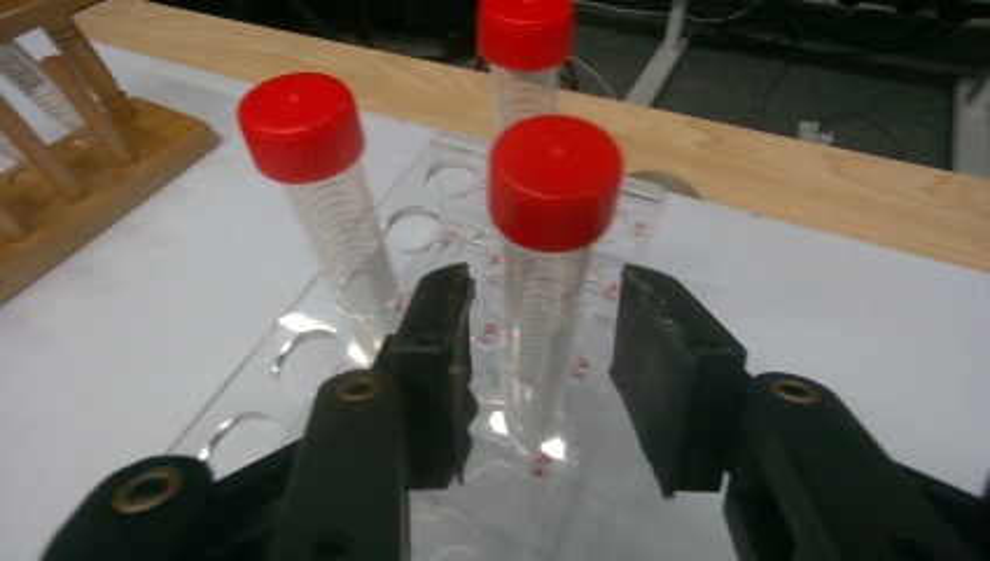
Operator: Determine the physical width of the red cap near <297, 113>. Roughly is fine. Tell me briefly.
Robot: Looks like 2 centimeters.
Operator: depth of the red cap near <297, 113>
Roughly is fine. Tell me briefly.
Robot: The camera is 9 centimeters from the red cap near <297, 113>.
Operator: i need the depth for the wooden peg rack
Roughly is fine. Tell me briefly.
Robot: It's 26 centimeters away.
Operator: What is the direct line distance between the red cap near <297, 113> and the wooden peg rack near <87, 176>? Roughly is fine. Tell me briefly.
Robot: Somewhere around 25 centimeters.
